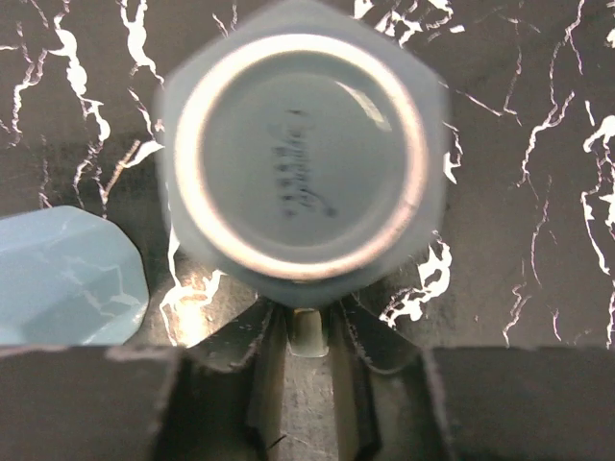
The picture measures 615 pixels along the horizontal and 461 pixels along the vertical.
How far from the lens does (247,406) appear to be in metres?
0.06

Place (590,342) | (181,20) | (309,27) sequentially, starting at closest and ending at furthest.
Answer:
(309,27) < (181,20) < (590,342)

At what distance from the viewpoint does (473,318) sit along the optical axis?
194 millimetres

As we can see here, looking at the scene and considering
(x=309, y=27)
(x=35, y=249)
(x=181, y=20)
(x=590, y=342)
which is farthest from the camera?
(x=590, y=342)

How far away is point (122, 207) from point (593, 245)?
237 mm

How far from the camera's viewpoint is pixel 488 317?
0.19 metres

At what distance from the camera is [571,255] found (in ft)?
0.61

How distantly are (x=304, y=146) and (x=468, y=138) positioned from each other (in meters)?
0.13

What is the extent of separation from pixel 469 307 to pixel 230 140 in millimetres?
161

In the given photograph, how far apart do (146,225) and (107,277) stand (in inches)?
1.42

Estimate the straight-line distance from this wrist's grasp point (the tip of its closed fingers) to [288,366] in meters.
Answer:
0.07

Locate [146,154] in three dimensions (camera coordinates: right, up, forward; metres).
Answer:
(-0.081, 0.040, 0.184)

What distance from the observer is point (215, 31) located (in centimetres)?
17.3

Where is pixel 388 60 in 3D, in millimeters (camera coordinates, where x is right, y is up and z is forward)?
(16, 37, 79)

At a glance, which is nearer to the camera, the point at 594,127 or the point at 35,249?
the point at 35,249

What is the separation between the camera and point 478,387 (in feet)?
0.10

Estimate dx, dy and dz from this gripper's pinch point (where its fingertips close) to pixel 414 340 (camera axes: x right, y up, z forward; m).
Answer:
(0.056, -0.036, 0.048)

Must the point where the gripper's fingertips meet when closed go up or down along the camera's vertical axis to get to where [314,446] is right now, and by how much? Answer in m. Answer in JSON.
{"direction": "down", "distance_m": 0.100}

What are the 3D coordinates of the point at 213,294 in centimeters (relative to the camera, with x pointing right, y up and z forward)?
(-5.1, -3.1, 19.6)

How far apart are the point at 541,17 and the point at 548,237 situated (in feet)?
0.34

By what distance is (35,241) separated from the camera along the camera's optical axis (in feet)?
0.47

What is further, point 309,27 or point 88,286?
point 88,286

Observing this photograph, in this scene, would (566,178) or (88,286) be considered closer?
(88,286)

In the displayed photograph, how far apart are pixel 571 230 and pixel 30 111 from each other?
0.895ft

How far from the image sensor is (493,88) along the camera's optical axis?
0.573ft

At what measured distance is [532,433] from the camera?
0.03 meters

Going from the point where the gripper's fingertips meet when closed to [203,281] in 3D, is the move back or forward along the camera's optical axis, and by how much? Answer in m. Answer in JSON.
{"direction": "forward", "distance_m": 0.046}
